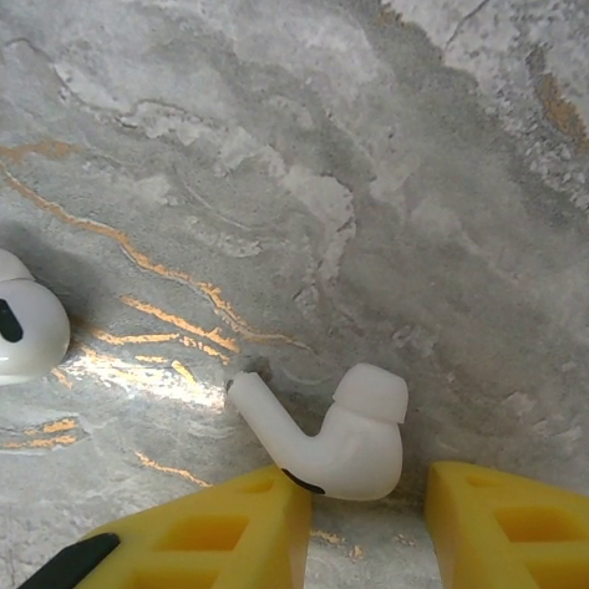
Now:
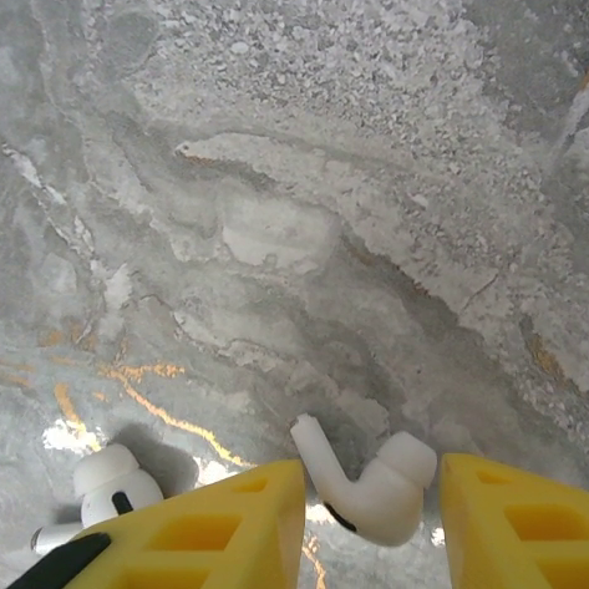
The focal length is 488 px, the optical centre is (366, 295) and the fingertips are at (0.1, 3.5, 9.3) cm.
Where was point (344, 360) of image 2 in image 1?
[290, 123]
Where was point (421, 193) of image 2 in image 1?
out of view
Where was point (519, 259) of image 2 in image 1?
out of view
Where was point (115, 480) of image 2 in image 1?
out of view
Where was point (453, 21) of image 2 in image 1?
out of view
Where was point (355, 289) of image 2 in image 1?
[300, 18]
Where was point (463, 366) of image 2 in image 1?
[450, 126]
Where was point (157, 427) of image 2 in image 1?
[53, 230]
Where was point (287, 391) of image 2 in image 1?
[217, 171]
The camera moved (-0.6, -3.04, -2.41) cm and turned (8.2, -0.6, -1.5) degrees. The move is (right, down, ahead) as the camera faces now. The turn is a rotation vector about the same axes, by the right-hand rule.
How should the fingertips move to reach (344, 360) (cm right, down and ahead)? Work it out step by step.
In image 1: (290, 123)
Lens distortion: small
With the camera's turn undone = (290, 123) rotated by (-8.2, 0.6, 1.5) degrees = (302, 197)
Disparity in y = 197 - 360 = -163 px
Pixels from centre = 197 - 295 = -98 px
Depth = (focal length * move down - pixels from centre * move ahead) / disparity = (488 * (-3.04) - (-98) * (-2.41)) / (-163) = (-1483.52 - 236.18) / (-163) = -1719.7 / (-163) = 10.6 cm
Right of the camera = (x - centre x) * depth / focal length = (344 - 366) * 10.6 / 488 = -0.5 cm
Down from the camera = (y - centre y) * depth / focal length = (360 - 295) * 10.6 / 488 = 1.4 cm
From the fingertips = (right, down, depth) - fingertips = (-0.5, 1.4, 10.6) - (0.1, 3.5, 9.3) = (-0.6, -2.1, 1.3) cm
Between the fingers? no
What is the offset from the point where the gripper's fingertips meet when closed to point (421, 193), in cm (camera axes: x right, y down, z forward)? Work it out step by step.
In image 1: out of view, so can't triangulate
Depth by eye ≈ 10.0 cm
Right of the camera = (x - centre x) * depth / focal length = (421 - 366) * 10.0 / 488 = 1.1 cm
Down from the camera = (y - centre y) * depth / focal length = (193 - 295) * 10.0 / 488 = -2.1 cm
From the fingertips = (right, down, depth) - fingertips = (1.1, -2.1, 10.0) - (0.1, 3.5, 9.3) = (1.0, -5.6, 0.7) cm
Between the fingers? no
